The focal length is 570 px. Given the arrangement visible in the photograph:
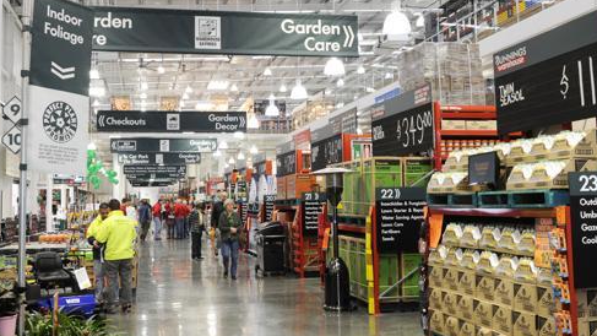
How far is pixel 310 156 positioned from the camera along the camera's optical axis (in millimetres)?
14690

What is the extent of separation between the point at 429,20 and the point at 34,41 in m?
12.8

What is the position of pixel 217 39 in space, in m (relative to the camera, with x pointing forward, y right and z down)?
(7.58, -1.09, -1.71)

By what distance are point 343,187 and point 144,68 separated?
14.7 metres

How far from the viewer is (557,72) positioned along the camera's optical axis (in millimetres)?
5640

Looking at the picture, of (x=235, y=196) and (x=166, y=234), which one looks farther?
(x=166, y=234)

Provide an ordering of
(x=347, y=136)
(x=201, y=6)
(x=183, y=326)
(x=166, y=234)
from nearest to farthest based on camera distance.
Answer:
(x=183, y=326), (x=347, y=136), (x=201, y=6), (x=166, y=234)

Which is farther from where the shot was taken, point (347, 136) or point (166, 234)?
point (166, 234)

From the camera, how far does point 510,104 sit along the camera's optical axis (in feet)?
20.7

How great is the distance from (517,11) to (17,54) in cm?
1566

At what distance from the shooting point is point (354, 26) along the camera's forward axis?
8245mm

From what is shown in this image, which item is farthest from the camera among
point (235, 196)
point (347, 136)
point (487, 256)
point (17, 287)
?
point (235, 196)

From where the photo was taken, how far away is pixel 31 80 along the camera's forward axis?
3.47 meters

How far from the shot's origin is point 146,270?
13708mm

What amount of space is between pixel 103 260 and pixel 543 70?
6389 mm

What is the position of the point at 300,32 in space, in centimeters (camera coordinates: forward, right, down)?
(794, 3, -188)

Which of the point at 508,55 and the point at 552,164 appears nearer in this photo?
the point at 552,164

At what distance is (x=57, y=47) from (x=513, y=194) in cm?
402

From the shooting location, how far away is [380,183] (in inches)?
334

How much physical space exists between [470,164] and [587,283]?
67.4 inches

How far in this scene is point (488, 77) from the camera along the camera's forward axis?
1243cm

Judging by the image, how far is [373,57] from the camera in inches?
1037

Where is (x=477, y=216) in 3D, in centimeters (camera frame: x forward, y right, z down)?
(646, 198, 54)
